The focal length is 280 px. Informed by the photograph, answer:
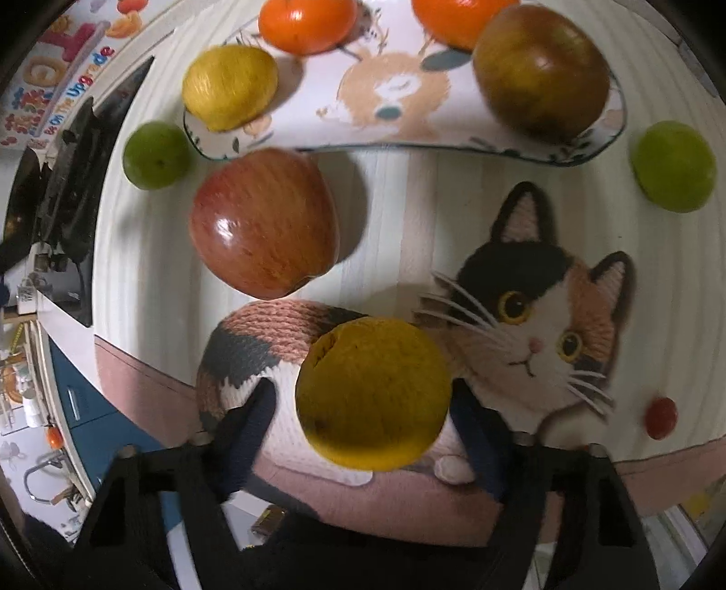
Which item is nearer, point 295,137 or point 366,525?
point 295,137

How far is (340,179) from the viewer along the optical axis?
13.9 centimetres

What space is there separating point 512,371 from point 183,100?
0.234 metres

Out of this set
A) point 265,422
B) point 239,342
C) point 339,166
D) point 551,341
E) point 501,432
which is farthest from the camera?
point 239,342

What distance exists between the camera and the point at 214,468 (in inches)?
2.48

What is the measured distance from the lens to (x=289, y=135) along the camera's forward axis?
130 mm

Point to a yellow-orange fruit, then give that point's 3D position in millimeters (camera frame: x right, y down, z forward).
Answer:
[372, 394], at (3, 26, 82)

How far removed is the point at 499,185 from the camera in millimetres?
118

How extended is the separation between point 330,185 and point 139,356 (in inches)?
9.10

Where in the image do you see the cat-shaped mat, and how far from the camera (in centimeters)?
(521, 317), 12.1 centimeters

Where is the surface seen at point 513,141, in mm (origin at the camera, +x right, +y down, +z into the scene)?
(68, -75, 95)

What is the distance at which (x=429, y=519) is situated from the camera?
14.1 centimetres

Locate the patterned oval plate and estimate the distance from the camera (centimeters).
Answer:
(394,105), 11.9 centimeters

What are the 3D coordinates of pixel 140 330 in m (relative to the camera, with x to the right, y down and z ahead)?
(-0.200, 0.020, 0.196)

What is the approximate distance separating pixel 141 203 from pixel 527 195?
30.1cm

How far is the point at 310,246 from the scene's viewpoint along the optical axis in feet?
0.343

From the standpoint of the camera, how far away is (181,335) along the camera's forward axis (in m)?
0.179

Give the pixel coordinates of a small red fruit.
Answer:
[661, 417]

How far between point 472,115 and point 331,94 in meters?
0.080

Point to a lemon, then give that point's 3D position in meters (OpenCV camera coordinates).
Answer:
[228,87], at (-0.068, -0.114, 0.098)

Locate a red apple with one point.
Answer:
(264, 223)

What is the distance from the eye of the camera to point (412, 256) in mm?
133

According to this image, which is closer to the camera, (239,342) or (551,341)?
(551,341)
